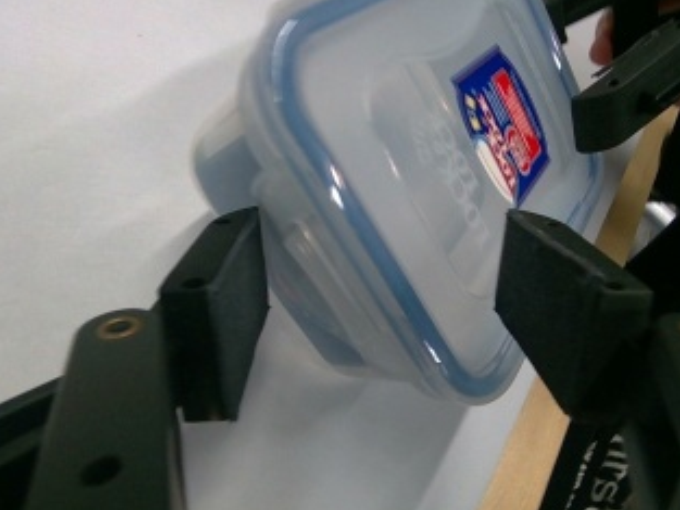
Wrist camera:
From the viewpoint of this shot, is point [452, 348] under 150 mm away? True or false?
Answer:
true
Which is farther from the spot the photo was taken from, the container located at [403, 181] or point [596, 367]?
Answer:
container located at [403, 181]
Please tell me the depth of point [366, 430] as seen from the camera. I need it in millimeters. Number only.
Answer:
135
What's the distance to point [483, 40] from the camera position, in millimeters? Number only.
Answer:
141
